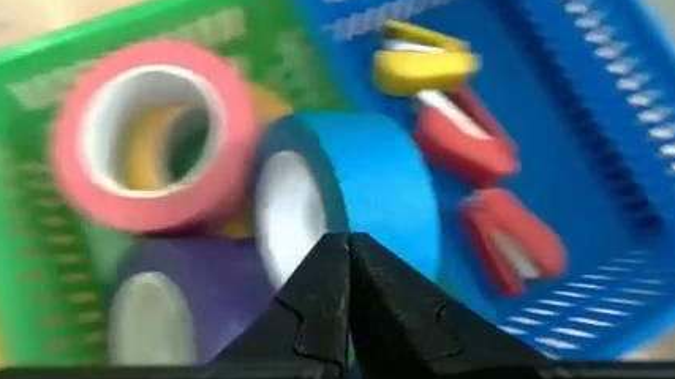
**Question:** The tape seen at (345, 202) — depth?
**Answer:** 4.4 inches.

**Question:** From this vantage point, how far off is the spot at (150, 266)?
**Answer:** 5.5 inches.

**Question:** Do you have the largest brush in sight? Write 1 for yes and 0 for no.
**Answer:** 0

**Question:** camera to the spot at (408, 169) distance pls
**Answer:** 4.8 inches.

